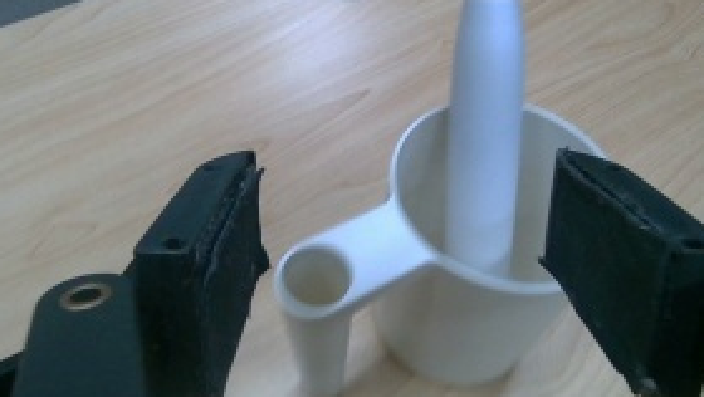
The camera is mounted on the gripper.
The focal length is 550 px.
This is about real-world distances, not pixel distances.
**Tell me how far it is between the point at (592,292) and the point at (634,287).**
1 centimeter

**Any idea how far the point at (456,390) is from the point at (629,222)?**
17 centimeters

**I want to know how far the point at (456,390) is from the camera.**
23 centimeters

**Measure the point at (687,91) to the point at (584,370), straight line.**
21 centimeters

**Can you tell me whether the point at (634,287) or the point at (687,91) is closer to the camera?**
The point at (634,287)

**Is the camera more than 10 centimeters away from the point at (132,295)? (yes/no)**
No

**Figure out the depth difference between the point at (584,370) and the closer point at (629,222)**
16 centimeters

**How much distance separates the camera from the point at (592,292)?**
9 centimeters

